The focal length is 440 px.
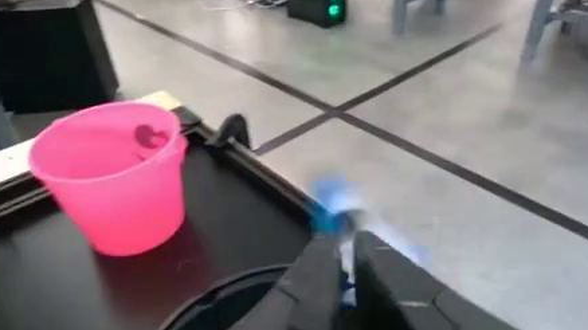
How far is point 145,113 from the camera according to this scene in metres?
0.505

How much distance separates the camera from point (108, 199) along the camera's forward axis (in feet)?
1.339

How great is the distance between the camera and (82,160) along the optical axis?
0.489m

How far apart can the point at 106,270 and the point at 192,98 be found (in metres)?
2.195

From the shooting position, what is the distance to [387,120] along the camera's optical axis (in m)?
2.256

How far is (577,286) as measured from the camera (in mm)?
1371

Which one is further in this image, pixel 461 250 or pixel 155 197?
pixel 461 250

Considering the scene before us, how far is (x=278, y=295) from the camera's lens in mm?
71

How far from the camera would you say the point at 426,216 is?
5.470 ft

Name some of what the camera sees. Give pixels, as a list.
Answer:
- blue-and-white sweet [332,207]

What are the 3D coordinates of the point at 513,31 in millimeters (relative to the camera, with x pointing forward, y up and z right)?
(3120, 949, 1565)

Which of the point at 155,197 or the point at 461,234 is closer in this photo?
the point at 155,197

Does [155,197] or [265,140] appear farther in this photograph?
[265,140]

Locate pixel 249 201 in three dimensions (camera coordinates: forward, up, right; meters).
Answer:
(0.530, -0.045, -0.054)

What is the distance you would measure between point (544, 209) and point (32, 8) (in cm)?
253.1

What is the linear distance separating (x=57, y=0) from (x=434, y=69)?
2.144m

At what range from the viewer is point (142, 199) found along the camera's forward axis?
426 mm

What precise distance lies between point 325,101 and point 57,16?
1.433 m
